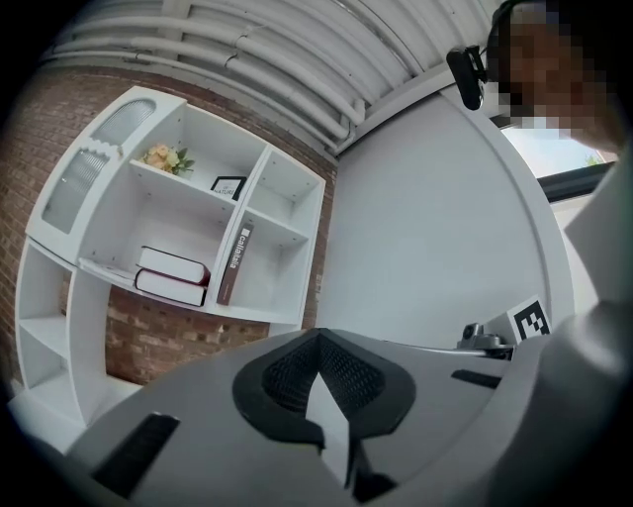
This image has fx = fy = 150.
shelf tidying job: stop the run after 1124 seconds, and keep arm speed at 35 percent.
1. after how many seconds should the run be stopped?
the run should be stopped after 1124 seconds.
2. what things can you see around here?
i can see a white shelf unit, some books, a bunch of flowers, a small framed item, ceiling pipes and a black and white square marker.
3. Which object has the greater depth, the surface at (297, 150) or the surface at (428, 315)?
Given the surface at (297, 150) and the surface at (428, 315), the farther one from the lens is the surface at (297, 150).
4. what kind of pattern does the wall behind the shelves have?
it has a reddish-brown brick pattern.
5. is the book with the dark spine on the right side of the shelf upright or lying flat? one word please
upright
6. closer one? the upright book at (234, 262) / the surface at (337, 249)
When the upright book at (234, 262) and the surface at (337, 249) are compared by distance to the camera, the closer is the upright book at (234, 262).
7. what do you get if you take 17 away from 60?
it's 43
